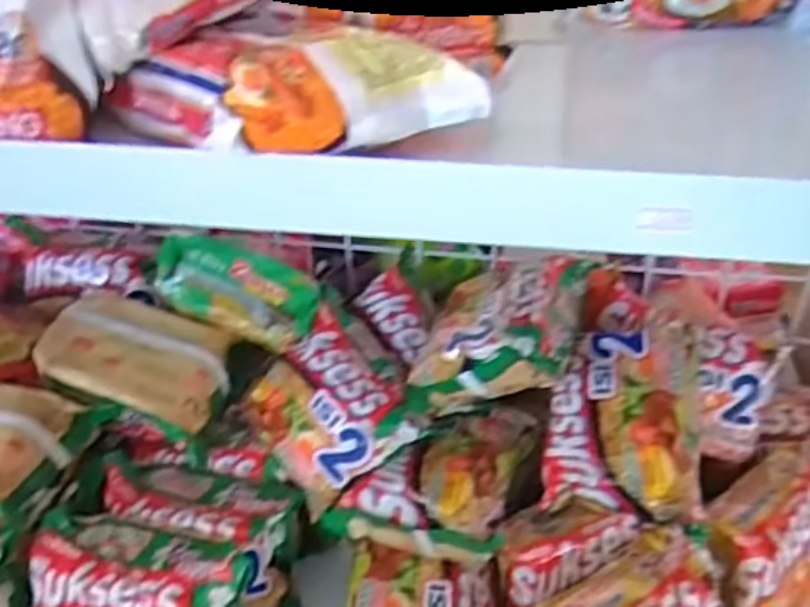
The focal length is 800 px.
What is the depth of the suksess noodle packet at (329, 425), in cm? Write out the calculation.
Endpoints: (321, 300), (414, 442)
Physical size ≈ 12.7 cm
Size in the image = √((414 - 321)² + (442 - 300)²) = 170 px
Distance = focal length · physical size / size in the image = 800 · 12.7 / 170 = 59.8 cm
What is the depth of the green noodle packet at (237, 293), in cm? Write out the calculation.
Endpoints: (156, 256), (313, 320)
Physical size ≈ 13.6 cm
Size in the image = √((313 - 156)² + (320 - 256)²) = 170 px
Distance = focal length · physical size / size in the image = 800 · 13.6 / 170 = 64.0 cm
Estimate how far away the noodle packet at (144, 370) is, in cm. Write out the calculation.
Endpoints: (50, 323), (228, 391)
Physical size ≈ 14.8 cm
Size in the image = √((228 - 50)² + (391 - 323)²) = 191 px
Distance = focal length · physical size / size in the image = 800 · 14.8 / 191 = 62.0 cm
